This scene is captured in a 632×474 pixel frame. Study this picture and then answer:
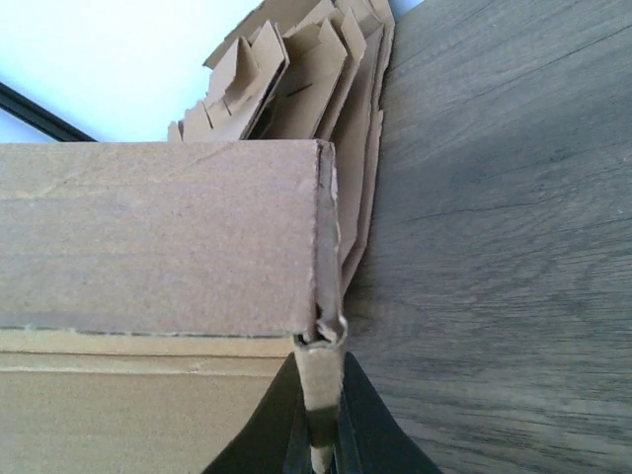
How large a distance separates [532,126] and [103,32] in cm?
55.3

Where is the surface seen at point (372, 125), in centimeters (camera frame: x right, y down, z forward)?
(4.9, -9.2, 31.9)

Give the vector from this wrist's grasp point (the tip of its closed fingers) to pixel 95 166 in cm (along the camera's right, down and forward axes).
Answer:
(-5.8, -5.3, 0.4)

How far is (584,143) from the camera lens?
193 millimetres

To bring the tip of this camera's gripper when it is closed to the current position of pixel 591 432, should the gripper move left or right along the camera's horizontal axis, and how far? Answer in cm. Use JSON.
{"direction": "right", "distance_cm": 10.0}

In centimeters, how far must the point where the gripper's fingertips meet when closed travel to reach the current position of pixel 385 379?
12.6

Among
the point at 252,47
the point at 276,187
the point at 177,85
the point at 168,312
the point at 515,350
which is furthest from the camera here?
the point at 177,85

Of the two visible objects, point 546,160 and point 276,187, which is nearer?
point 276,187

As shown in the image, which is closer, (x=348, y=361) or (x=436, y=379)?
(x=348, y=361)

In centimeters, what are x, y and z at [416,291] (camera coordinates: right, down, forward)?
(5.9, 3.1, 22.1)

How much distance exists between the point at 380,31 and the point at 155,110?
41.6 centimetres

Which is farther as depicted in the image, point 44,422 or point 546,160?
point 546,160

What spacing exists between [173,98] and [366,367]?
1.795 feet

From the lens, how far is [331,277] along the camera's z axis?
0.068 m

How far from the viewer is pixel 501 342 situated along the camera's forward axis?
0.176 metres

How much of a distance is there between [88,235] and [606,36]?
275 millimetres

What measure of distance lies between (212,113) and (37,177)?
436 millimetres

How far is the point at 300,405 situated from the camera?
0.232 feet

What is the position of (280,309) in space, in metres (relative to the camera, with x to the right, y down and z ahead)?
(-0.005, 0.012, 0.064)

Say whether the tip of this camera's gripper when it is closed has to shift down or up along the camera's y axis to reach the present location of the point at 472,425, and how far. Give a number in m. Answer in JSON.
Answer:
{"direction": "down", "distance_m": 0.048}

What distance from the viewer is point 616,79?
0.198m

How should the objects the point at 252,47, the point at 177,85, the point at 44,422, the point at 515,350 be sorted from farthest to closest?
the point at 177,85 > the point at 252,47 > the point at 515,350 > the point at 44,422

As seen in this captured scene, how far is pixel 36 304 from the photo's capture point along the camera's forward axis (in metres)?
0.068

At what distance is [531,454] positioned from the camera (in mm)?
148

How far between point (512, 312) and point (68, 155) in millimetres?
185

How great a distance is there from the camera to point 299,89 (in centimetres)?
41.9

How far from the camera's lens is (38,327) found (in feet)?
0.212
